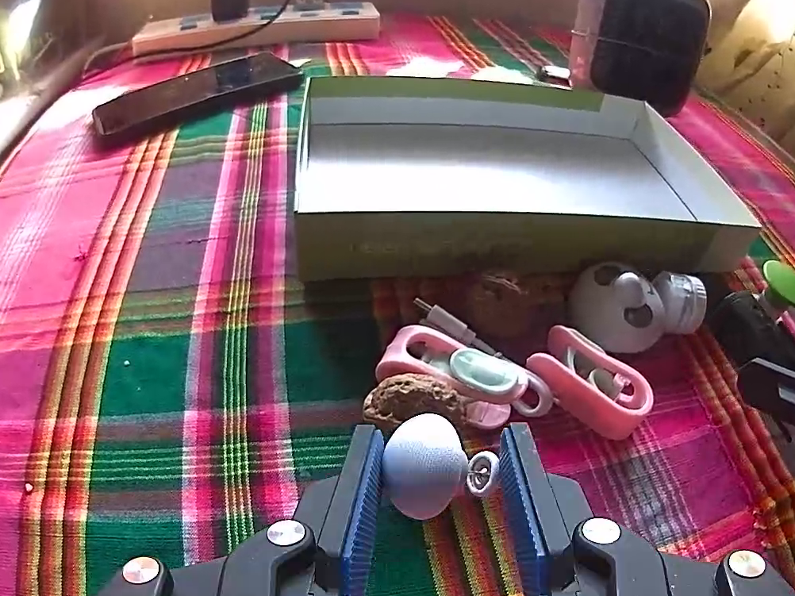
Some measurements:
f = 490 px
Look at the dark phone: is the pale blue ball to its left or its right in the photo? Right
Is the pale blue ball narrow enough for gripper fingers that max out at 2 inches? Yep
Measured from the dark phone, is the pale blue ball up or down in the camera frame? Down
Thinking about the pale blue ball, would the dark phone need to go farther away from the camera or closer to the camera to end up in the same spot? Closer
